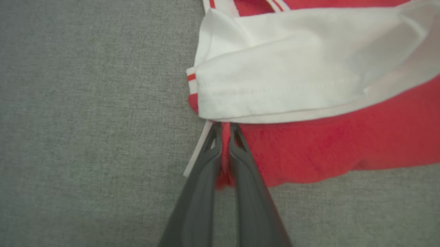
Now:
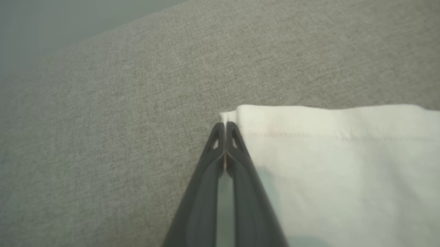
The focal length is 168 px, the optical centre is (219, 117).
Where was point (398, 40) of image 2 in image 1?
out of view
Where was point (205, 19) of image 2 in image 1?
out of view
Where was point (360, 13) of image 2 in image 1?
out of view
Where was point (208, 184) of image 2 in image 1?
on the gripper
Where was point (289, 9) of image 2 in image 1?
out of view
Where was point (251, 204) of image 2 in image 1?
on the gripper
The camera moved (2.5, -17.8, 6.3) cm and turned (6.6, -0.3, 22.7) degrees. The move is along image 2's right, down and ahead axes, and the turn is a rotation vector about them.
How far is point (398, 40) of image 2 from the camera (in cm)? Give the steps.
Match in image 1: out of view, so can't triangulate
Depth ≈ 10.6 cm
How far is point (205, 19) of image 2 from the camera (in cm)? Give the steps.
Match in image 1: out of view, so can't triangulate
Depth ≈ 14.2 cm
